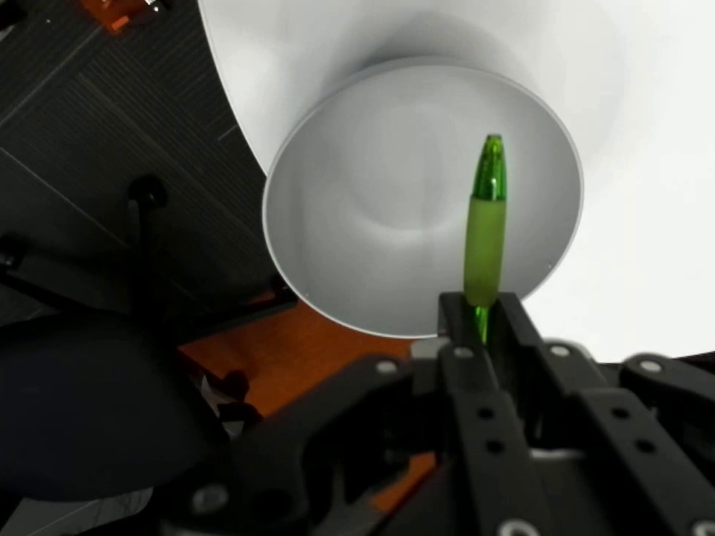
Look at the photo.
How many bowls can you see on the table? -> Just one.
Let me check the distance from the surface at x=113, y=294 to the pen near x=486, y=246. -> ~139.1 cm
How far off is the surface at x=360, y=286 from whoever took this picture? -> ~34.5 cm
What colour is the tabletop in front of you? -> The tabletop is white.
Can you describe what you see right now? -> My gripper is holding a green pen over a pale round bowl on a white table, with a dark chair and a dark floor with orange areas below.
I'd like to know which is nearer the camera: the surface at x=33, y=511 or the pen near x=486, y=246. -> the pen near x=486, y=246
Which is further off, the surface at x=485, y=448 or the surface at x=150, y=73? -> the surface at x=150, y=73
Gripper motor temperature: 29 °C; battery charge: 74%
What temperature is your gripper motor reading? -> 29 °C.
